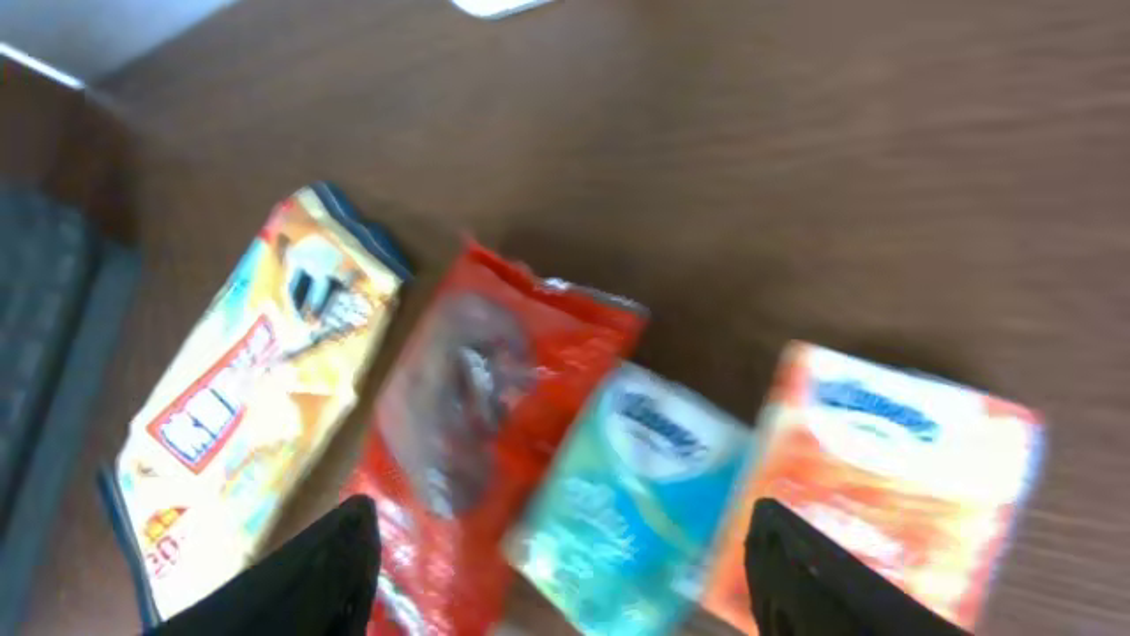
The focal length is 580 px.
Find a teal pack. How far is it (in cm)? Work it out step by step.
Position in the image: (627, 486)
Edges: (553, 463), (709, 553)
Apparent size = sqrt((709 - 553)**2 + (553 - 463)**2) = 180 px
Real size ~ 5.3 cm
Distance from the camera = focal length * real size / apparent size = 580 * 5.3 / 180 = 17.1 cm
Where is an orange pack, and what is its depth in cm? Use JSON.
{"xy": [883, 477], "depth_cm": 13.1}
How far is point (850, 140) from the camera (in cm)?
18.8
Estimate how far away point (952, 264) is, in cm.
16.2
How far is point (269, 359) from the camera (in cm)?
28.2
